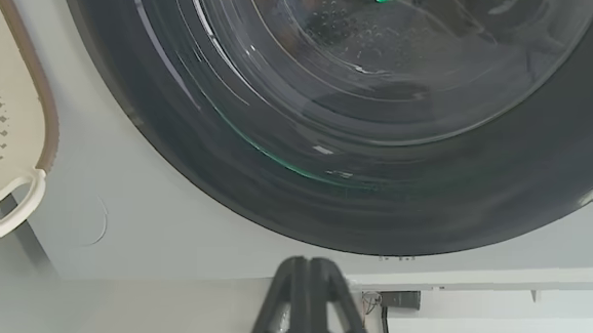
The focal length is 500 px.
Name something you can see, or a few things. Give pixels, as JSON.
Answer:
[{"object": "door", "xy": [132, 78]}]

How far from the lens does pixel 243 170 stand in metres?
0.410

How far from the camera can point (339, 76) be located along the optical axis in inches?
16.24

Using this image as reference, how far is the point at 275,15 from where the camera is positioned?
401 mm

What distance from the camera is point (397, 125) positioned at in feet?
1.325

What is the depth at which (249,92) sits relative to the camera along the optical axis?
0.405m

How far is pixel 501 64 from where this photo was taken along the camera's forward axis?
375mm

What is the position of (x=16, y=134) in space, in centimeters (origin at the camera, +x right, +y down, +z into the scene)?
(-19.1, -2.2, 34.5)

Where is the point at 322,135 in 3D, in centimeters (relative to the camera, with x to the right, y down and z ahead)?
(2.2, -2.4, 41.0)

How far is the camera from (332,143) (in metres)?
0.410

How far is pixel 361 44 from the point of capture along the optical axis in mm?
405
